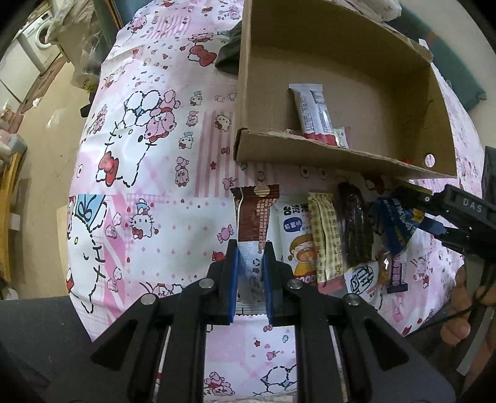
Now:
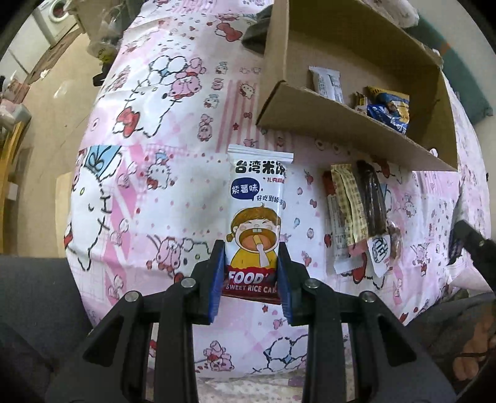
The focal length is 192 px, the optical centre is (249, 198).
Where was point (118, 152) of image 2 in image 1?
[103, 202]
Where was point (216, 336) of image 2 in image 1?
[214, 368]
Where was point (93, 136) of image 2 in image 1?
[79, 183]
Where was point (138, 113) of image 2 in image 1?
[117, 159]
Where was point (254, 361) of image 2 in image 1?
[253, 387]
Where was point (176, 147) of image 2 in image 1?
[155, 195]
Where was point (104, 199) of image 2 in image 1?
[96, 249]
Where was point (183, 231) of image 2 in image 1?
[172, 277]
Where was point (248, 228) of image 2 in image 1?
hidden
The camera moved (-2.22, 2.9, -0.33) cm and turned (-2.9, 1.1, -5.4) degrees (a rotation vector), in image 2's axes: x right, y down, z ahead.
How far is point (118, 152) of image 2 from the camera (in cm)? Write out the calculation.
In image 1: (103, 202)
Lens distortion: too large to triangulate
Depth: about 16.2 cm
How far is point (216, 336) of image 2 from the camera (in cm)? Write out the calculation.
In image 1: (214, 368)
Lens distortion: too large to triangulate
Depth: about 14.1 cm
